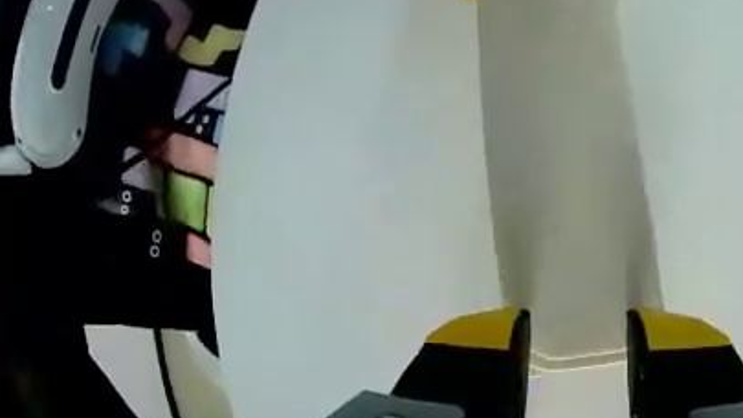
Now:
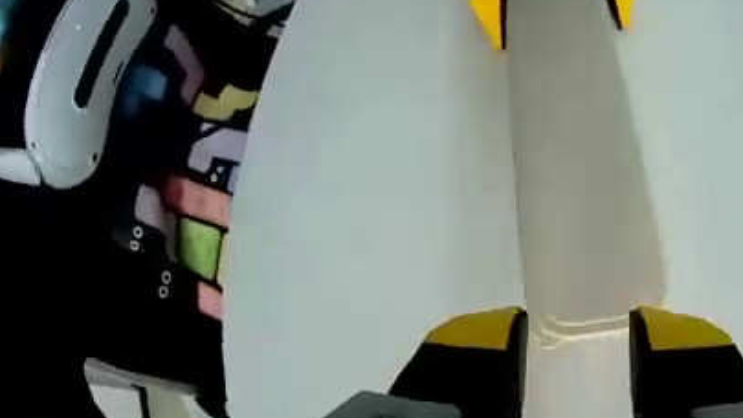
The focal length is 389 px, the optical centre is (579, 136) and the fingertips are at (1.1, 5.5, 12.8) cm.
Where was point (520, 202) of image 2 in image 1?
[491, 175]
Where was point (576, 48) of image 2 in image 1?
out of view
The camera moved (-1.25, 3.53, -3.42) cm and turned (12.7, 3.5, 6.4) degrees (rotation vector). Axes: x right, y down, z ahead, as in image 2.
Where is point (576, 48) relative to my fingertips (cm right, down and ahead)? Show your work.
Match in image 1: out of view, so can't triangulate
Depth ≈ 20.4 cm
Right of the camera = (x - centre x) · depth / focal length = (576 - 579) · 20.4 / 389 = -0.2 cm
Down from the camera = (y - centre y) · depth / focal length = (48 - 136) · 20.4 / 389 = -4.6 cm
Offset = (right, down, depth) - fingertips = (-0.2, -4.6, 20.4) - (1.1, 5.5, 12.8) = (-1.3, -10.1, 7.6) cm
Is that point where the fingertips would close? no
